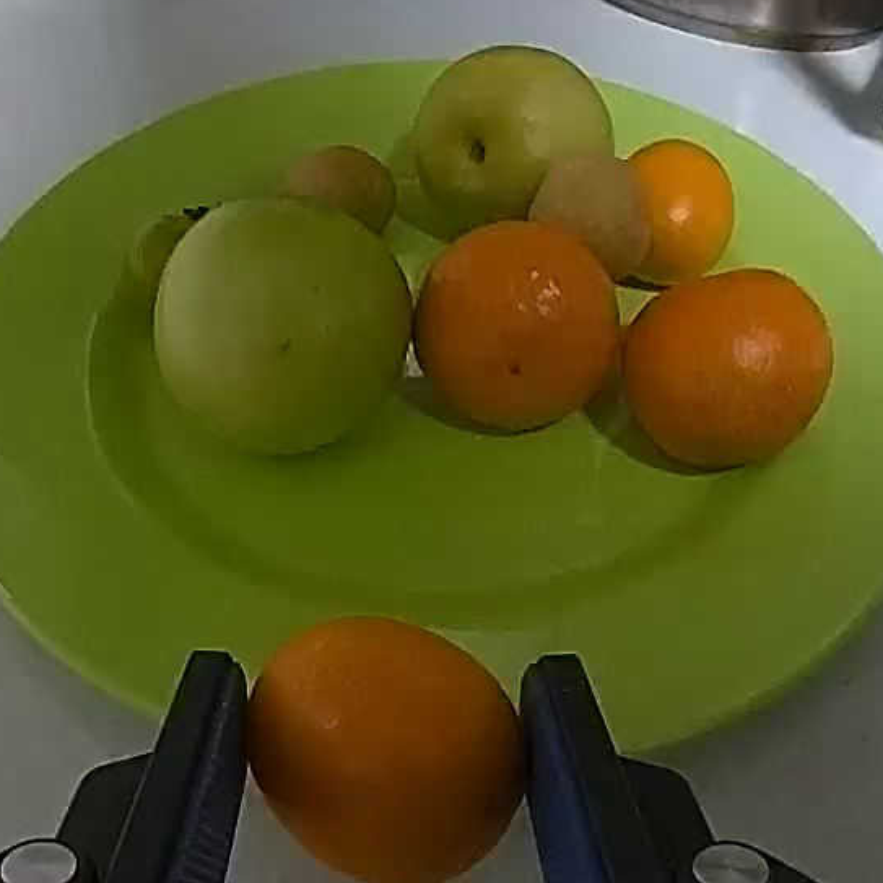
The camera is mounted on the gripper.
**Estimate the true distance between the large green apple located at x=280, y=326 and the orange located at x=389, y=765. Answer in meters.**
0.089 metres

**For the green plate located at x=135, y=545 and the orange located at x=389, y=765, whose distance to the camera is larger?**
the green plate

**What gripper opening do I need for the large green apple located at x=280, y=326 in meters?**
0.047 metres

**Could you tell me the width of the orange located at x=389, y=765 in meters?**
0.034 metres

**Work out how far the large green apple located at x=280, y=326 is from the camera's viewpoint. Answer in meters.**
0.175 metres

